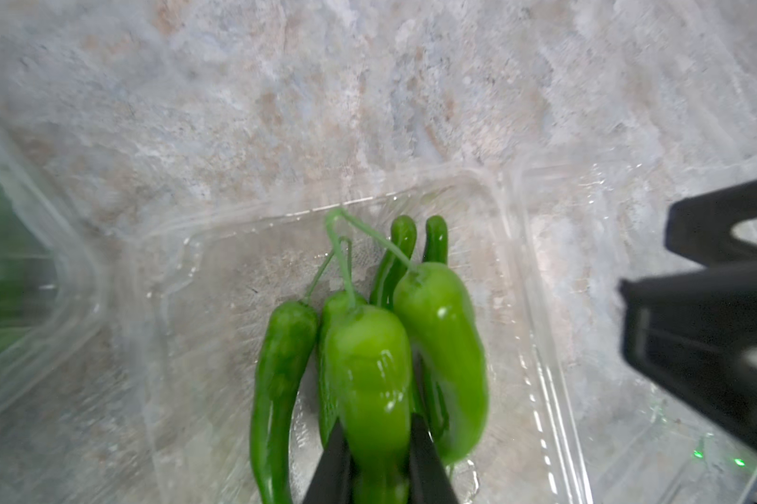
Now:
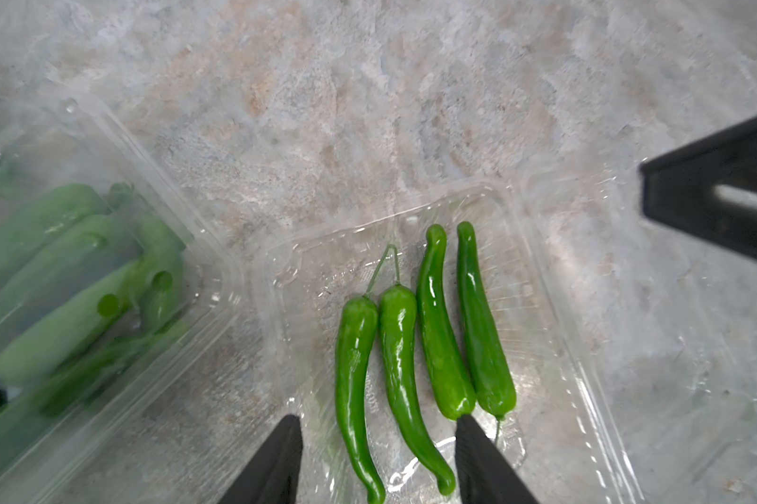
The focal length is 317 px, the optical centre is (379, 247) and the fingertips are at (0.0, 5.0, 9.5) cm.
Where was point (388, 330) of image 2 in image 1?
[327, 349]
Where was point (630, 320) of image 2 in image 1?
[599, 342]
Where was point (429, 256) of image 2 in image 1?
[391, 254]
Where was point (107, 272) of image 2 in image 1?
out of view
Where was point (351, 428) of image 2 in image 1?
[267, 474]
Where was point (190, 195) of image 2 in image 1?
[51, 138]
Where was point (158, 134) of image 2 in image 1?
[3, 35]
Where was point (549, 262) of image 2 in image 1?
[526, 272]
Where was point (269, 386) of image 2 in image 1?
[161, 412]
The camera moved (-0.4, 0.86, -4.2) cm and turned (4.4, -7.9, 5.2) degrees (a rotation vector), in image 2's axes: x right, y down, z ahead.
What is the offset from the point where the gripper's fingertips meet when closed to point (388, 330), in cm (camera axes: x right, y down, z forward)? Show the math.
Same point in image 1: (327, 349)
Lens distortion: small
With the camera's turn undone = (327, 349) rotated by (-4.4, 7.9, -5.2) degrees = (381, 378)
Disparity in y = 378 - 330 = 48 px
Pixels from centre = 378 - 247 = 131 px
Depth = (focal length × move down - pixels from centre × move ahead) / disparity = (317 × 0.86 - 131 × (-4.2)) / 48 = (272.62 - (-550.2)) / 48 = 822.82 / 48 = 17.1 cm
Right of the camera ≈ 0.5 cm
Down from the camera ≈ 4.2 cm
Offset = (right, down, depth) - fingertips = (0.5, 4.2, 17.1) - (0.0, 5.0, 9.5) = (0.5, -0.8, 7.6) cm
Would closing now pinch that exact spot? no
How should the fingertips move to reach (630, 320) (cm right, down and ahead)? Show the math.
Same point in image 1: (599, 342)
Lens distortion: small
With the camera's turn undone = (599, 342) rotated by (-4.4, 7.9, -5.2) degrees = (689, 357)
Disparity in x = 689 - 630 = 59 px
Pixels from centre = 689 - 379 = 310 px
Depth = (focal length × move right - pixels from centre × move ahead) / disparity = (317 × (-0.4) - 310 × (-4.2)) / 59 = (-126.8 - (-1302)) / 59 = 1175.2 / 59 = 19.9 cm
Right of the camera ≈ 15.8 cm
Down from the camera ≈ 4.3 cm
Offset = (right, down, depth) - fingertips = (15.8, 4.3, 19.9) - (0.0, 5.0, 9.5) = (15.8, -0.7, 10.4) cm
Would closing now pinch that exact spot? no
